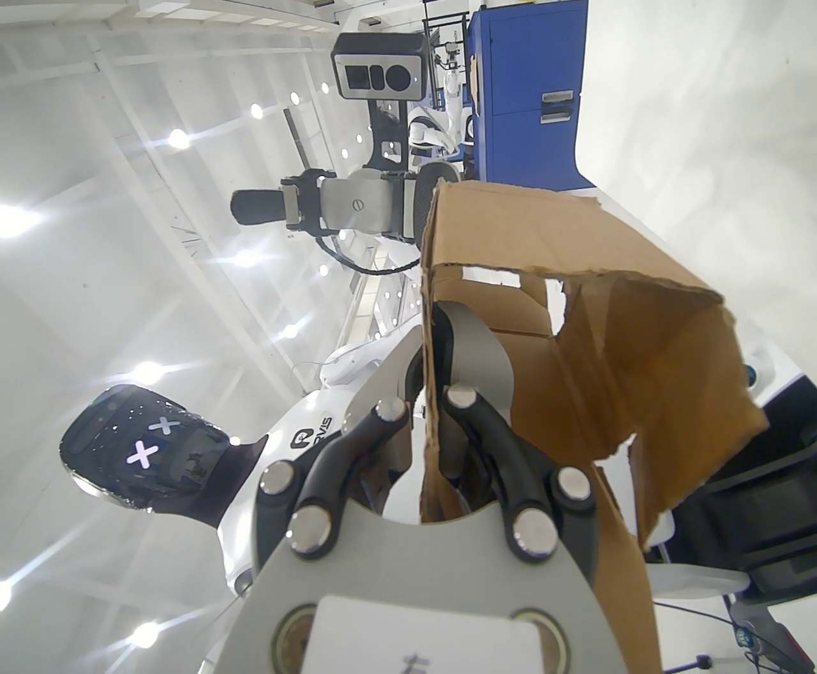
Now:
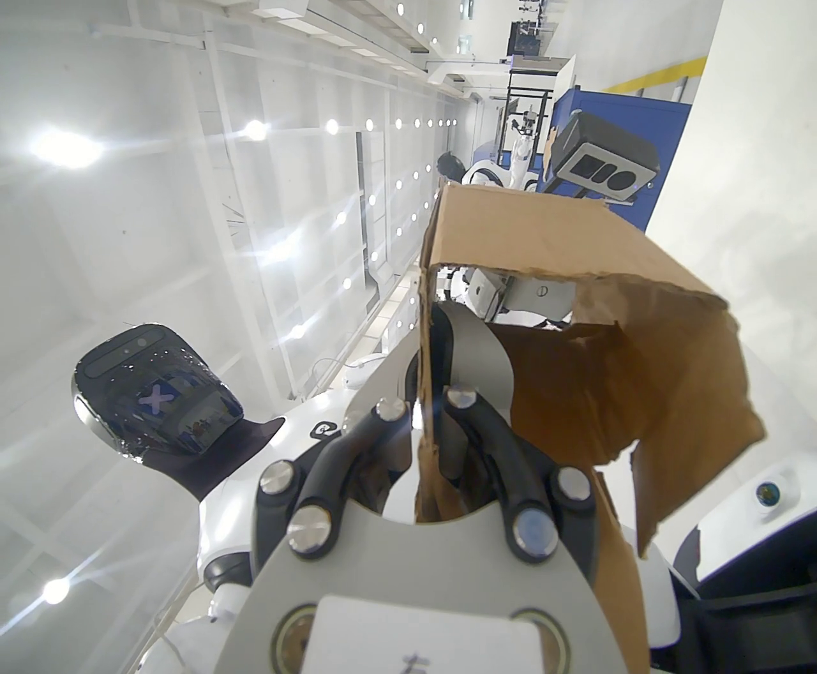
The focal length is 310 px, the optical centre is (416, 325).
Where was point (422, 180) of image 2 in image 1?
[367, 142]
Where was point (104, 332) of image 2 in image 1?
[103, 388]
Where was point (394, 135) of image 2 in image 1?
[324, 102]
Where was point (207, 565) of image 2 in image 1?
[234, 583]
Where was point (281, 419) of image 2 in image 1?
[267, 435]
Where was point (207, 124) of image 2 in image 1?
[128, 149]
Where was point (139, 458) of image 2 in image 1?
[149, 509]
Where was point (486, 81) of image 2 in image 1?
[404, 16]
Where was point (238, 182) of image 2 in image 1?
[179, 200]
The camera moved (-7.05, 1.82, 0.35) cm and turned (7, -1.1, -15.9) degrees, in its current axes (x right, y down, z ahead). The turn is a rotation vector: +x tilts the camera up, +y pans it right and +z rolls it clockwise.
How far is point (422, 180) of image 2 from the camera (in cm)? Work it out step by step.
Same point in image 1: (367, 142)
Lens distortion: small
Corrected for the turn = (367, 142) rotated by (-7, 1.1, 15.9) degrees = (420, 185)
Shift in y = 185 − 180 = 5 px, too small to triangulate
Depth by eye ≈ 782.2 cm
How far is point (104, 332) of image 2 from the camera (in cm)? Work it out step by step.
Same point in image 1: (103, 388)
Lens distortion: too large to triangulate
Depth by eye ≈ 297.3 cm
